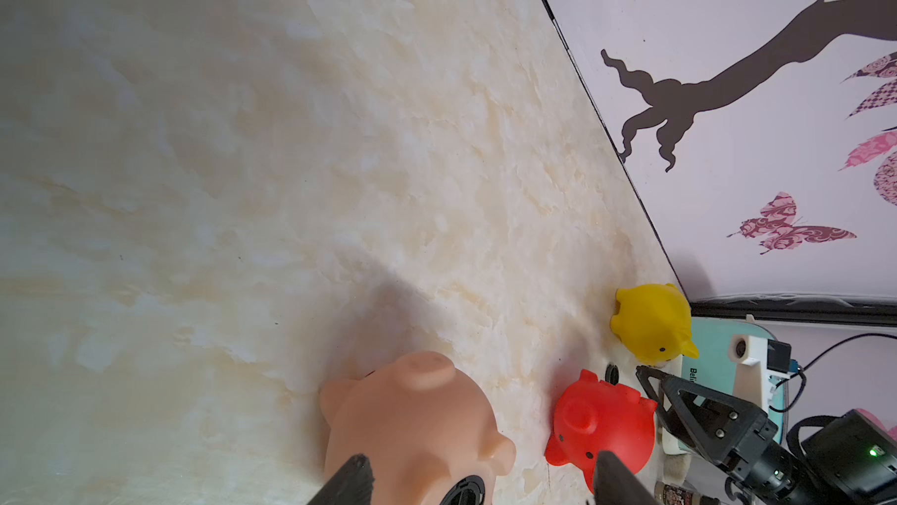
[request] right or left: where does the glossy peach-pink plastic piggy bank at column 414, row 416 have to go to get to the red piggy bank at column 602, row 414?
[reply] right
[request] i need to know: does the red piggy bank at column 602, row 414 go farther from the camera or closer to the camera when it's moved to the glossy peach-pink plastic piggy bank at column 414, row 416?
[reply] closer
